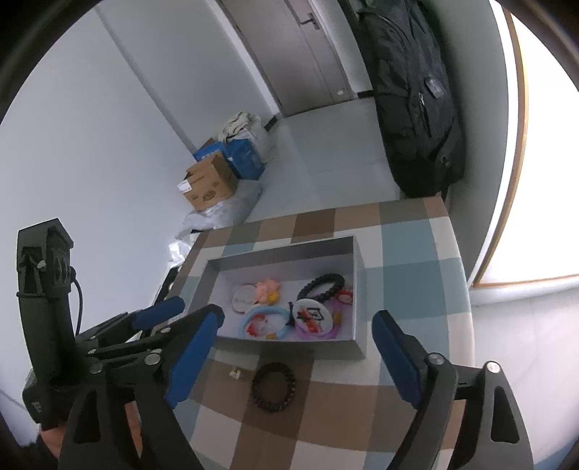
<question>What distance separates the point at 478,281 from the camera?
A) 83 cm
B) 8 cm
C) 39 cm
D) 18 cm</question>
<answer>C</answer>
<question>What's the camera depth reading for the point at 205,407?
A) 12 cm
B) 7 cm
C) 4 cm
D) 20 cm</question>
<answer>D</answer>
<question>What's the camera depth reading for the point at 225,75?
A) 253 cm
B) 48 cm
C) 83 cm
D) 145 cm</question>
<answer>D</answer>
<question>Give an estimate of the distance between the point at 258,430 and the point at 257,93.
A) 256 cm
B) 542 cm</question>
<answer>A</answer>
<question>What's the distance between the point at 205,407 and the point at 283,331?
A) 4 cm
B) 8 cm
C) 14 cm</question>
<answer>C</answer>
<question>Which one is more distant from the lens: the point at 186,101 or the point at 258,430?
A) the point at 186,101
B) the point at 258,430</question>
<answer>A</answer>
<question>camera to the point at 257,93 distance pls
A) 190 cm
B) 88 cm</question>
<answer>A</answer>
